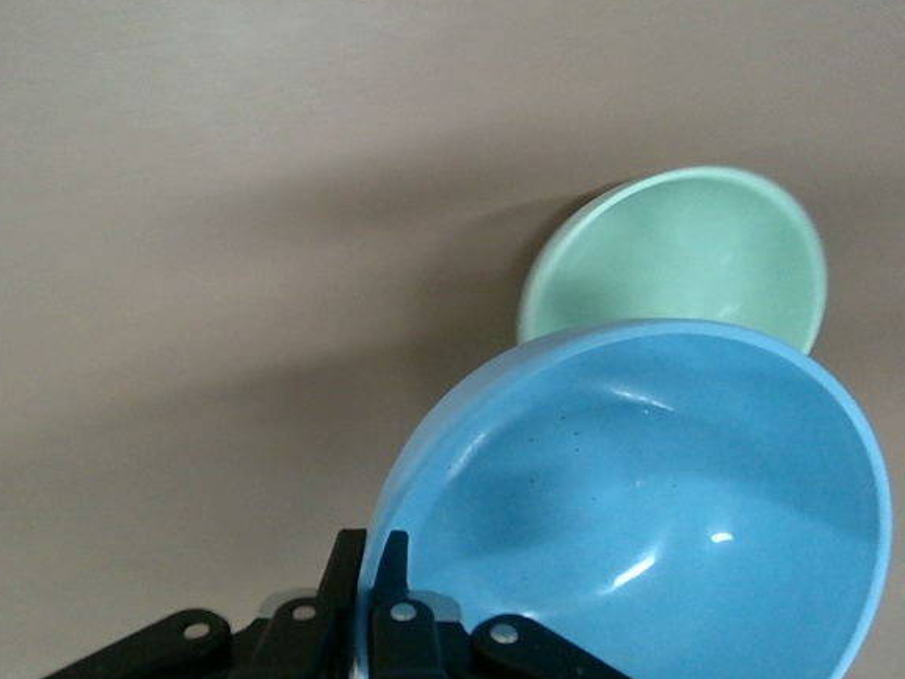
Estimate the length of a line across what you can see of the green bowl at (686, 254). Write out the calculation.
Real size: about 13.3 cm
Edges: (539, 251), (825, 262)
Size in pixels = sqrt((825 - 539)^2 + (262 - 251)^2) = 286 px
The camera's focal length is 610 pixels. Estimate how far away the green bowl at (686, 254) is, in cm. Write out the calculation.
Distance from the camera = focal length * real size / size in pixels = 610 * 13.3 / 286 = 28.4 cm
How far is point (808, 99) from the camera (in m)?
0.291
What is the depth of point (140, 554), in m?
0.349
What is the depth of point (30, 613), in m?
0.357
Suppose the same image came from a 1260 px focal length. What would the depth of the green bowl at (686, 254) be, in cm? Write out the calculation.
Distance from the camera = focal length * real size / size in pixels = 1260 * 13.3 / 286 = 58.6 cm
